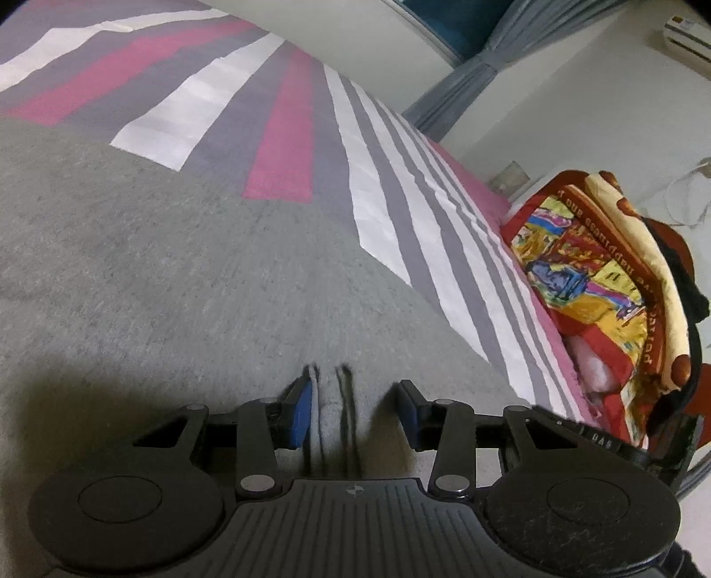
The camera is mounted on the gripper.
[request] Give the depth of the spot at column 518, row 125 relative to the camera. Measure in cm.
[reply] Roughly 161.0 centimeters from the viewpoint.
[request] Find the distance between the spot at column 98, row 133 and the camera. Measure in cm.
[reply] About 12.9 centimeters.
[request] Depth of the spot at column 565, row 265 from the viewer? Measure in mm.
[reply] I'd estimate 685 millimeters.
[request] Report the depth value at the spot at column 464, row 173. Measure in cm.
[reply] The camera is 109.5 centimeters from the spot at column 464, row 173.
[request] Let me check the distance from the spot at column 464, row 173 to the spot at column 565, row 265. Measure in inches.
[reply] Around 22.6 inches.
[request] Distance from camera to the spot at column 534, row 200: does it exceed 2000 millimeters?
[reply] no
